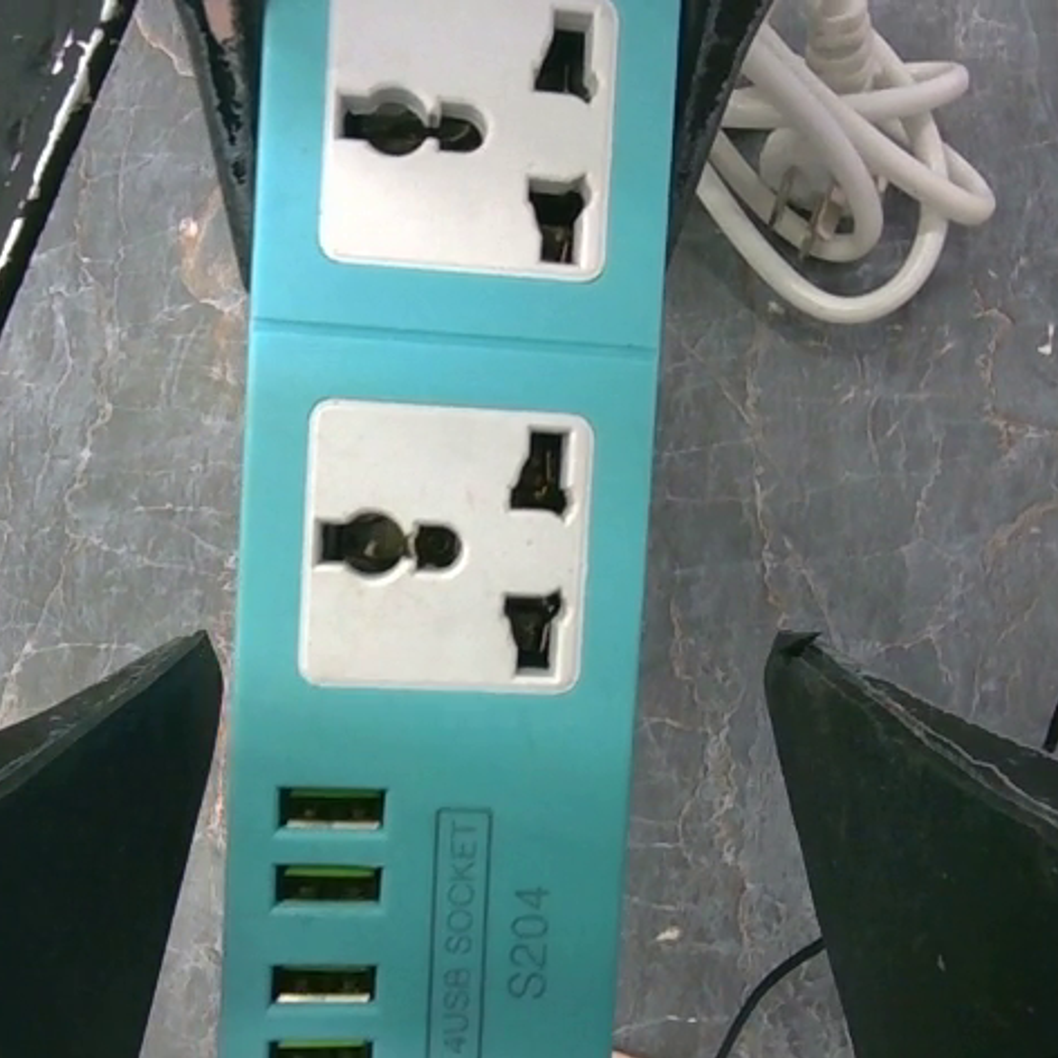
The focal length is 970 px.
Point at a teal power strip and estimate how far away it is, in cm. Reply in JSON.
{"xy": [467, 122], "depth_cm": 11.5}
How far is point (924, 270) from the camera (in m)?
0.254
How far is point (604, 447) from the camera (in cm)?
11.6
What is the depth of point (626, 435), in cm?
11.6
